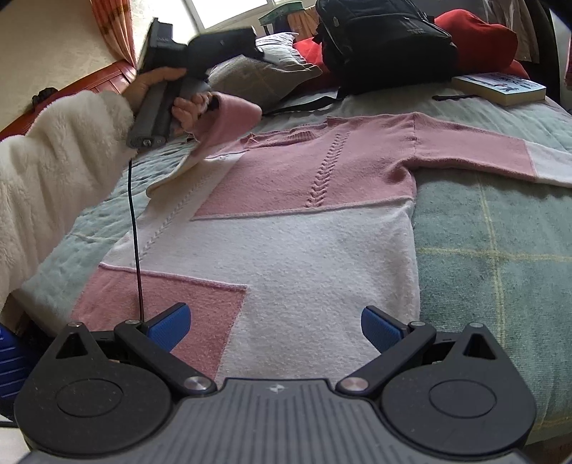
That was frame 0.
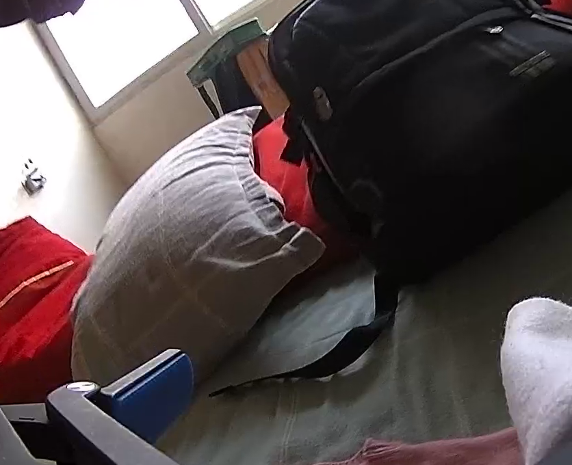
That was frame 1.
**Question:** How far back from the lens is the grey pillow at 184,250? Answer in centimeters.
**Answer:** About 63.4cm.

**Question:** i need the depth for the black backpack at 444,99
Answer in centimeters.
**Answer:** About 41.6cm.

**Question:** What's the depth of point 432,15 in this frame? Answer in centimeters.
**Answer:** About 47.3cm.

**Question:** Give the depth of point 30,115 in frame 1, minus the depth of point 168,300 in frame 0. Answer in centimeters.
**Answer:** 192.8cm.

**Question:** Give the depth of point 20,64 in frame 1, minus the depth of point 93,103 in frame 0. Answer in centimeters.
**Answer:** 203.9cm.

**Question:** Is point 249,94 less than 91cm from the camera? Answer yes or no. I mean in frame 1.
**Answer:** No.

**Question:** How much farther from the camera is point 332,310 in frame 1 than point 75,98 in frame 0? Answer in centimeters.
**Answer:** 37.7cm.

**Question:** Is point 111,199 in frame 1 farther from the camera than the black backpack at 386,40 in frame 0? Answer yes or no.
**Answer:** Yes.

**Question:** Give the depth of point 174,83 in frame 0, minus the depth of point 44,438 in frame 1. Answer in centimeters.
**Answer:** 16.7cm.

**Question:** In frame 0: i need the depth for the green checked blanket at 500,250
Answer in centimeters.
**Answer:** About 17.2cm.

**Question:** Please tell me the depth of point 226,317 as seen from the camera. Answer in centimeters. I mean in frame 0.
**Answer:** About 22.8cm.

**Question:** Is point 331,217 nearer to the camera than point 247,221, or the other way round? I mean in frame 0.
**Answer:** Point 331,217.

